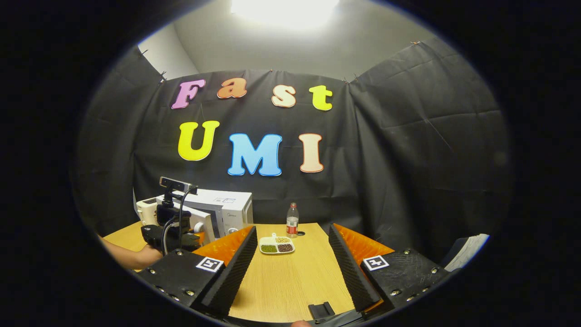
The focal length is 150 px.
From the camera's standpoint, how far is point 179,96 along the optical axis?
0.777 m

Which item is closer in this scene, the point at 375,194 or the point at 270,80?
the point at 375,194

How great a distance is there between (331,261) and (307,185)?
21.89 inches

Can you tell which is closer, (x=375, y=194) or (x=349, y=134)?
(x=375, y=194)

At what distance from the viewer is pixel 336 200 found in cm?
90.0

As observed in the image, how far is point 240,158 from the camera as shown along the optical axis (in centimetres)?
85.8

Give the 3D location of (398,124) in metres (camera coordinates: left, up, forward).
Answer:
(-0.567, 0.252, 0.591)

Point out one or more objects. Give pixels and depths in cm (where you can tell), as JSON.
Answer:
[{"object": "microwave", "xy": [232, 205], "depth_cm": 50.6}, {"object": "small black block", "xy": [321, 309]}]

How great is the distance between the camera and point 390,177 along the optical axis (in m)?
0.658

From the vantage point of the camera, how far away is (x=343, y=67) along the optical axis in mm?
1256

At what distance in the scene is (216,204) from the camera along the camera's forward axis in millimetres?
477

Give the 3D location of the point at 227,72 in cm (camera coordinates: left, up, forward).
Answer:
(52.9, 87.5, 87.5)

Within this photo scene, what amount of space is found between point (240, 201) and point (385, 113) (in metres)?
0.933

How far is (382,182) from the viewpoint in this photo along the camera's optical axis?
703mm

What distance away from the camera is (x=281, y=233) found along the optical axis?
702 mm

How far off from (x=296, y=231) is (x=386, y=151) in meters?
0.697

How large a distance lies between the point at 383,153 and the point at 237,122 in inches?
36.87

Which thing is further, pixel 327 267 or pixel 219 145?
pixel 219 145
